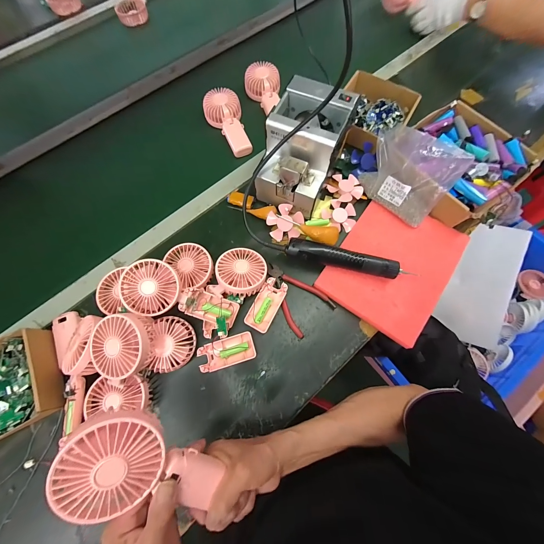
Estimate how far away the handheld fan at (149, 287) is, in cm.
39.6
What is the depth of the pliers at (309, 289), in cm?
45.7
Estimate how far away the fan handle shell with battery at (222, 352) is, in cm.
42.2
